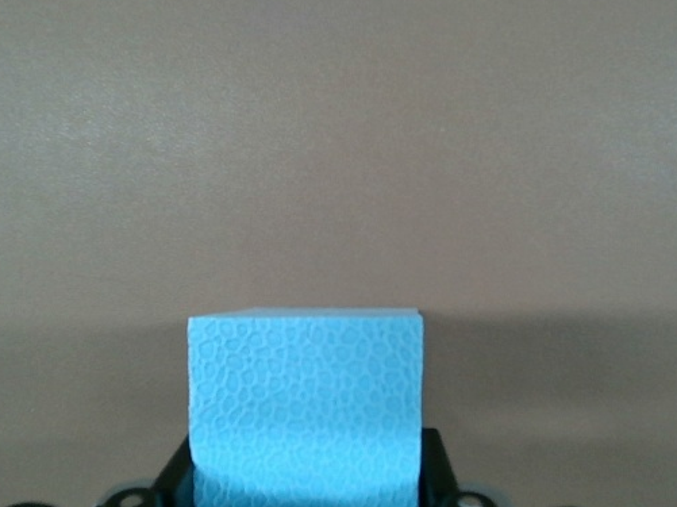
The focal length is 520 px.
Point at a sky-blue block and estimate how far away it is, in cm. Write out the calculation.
Position in the image: (306, 396)
Edge pixels: (191, 438), (419, 438)
Apparent size = 419 - 191 = 228 px
Actual size ~ 5.7 cm
Distance from the camera = focal length * actual size / apparent size = 520 * 5.7 / 228 = 13.0 cm
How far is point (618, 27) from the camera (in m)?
0.186
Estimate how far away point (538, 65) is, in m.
0.187
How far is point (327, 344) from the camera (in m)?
0.136
